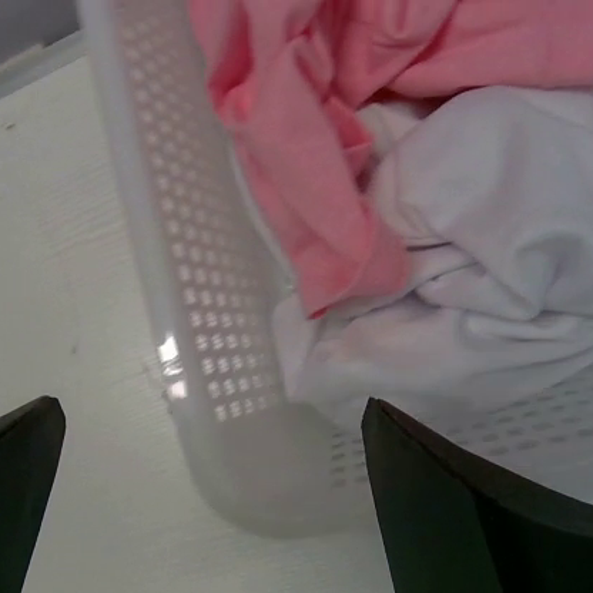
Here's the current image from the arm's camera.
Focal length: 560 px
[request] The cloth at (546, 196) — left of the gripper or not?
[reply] no
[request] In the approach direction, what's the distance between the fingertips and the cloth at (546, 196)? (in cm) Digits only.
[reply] 9.5
